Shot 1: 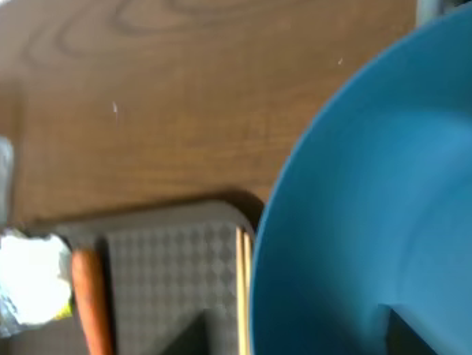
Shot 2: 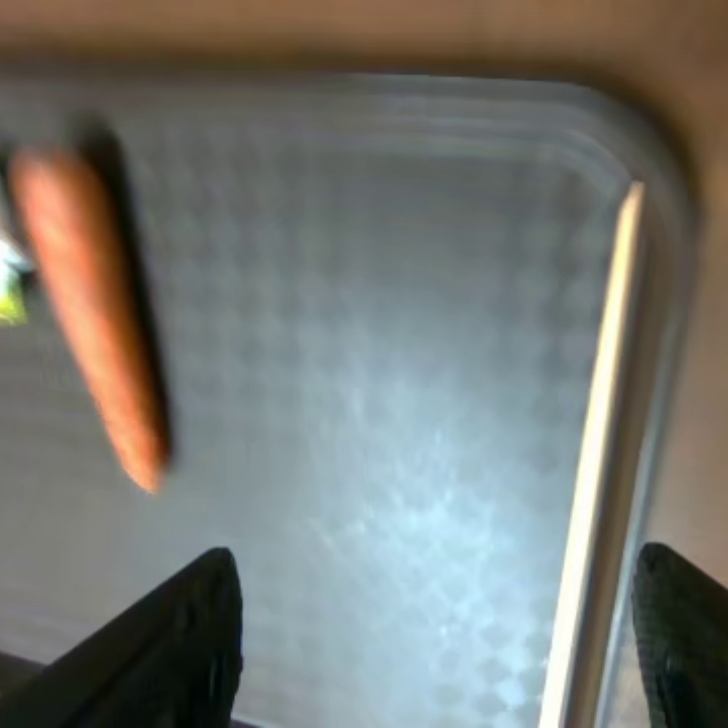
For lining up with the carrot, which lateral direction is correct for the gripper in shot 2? Left
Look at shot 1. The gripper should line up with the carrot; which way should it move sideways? Left
